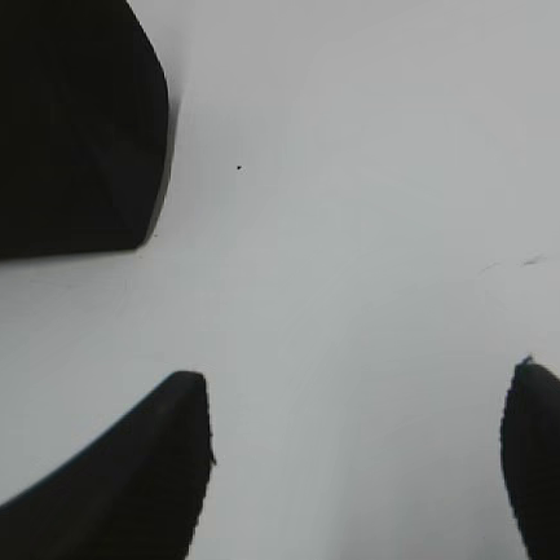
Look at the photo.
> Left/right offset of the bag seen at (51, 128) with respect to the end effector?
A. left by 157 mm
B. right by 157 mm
A
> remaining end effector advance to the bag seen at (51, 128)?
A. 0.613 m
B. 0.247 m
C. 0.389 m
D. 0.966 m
B
